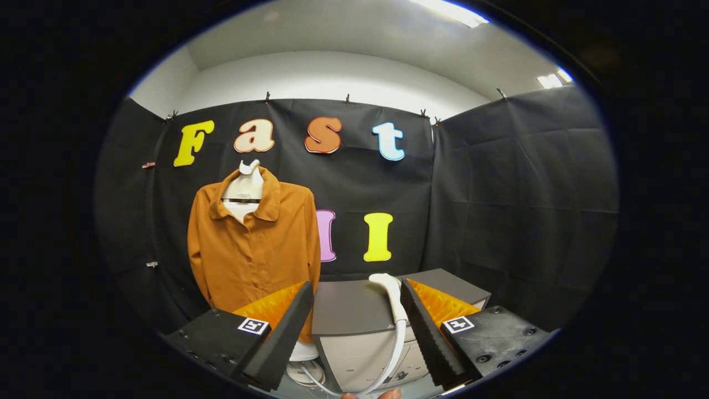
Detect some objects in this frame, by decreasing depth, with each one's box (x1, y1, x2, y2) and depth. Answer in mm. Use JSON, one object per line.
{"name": "yellow letter", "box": [364, 213, 393, 262], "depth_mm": 1048}
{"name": "blue letter", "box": [372, 122, 405, 161], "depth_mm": 1024}
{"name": "pink letter", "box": [316, 210, 336, 262], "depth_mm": 958}
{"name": "orange letter", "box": [305, 117, 342, 154], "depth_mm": 933}
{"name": "orange letter", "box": [233, 119, 275, 153], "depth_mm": 817}
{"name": "white garment steamer head", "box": [368, 273, 408, 322], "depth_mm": 505}
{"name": "white garment hanger", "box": [222, 160, 264, 203], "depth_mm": 478}
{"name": "orange shirt", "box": [187, 167, 321, 312], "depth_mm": 430}

